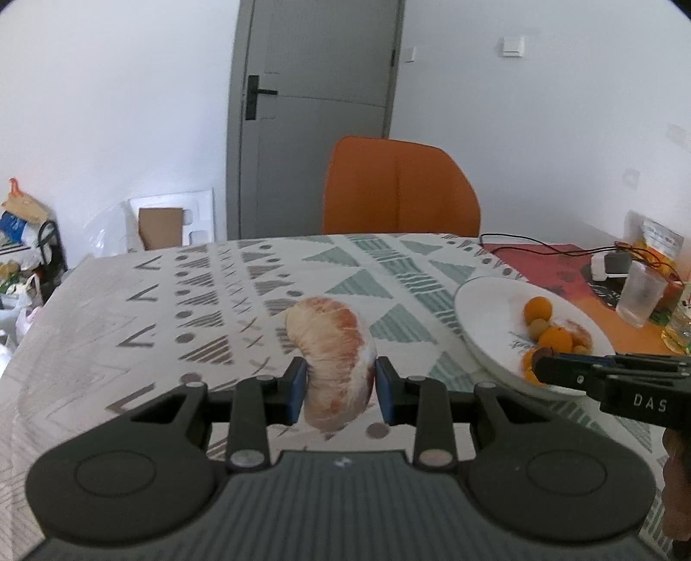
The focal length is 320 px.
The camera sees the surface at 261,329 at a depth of 29.9 cm.
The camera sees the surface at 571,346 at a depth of 28.2 cm.
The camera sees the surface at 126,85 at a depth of 104.7 cm.
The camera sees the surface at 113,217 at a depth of 120.6 cm.
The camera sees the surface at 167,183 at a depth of 138.6 cm.
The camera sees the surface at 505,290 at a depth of 37.3 cm.
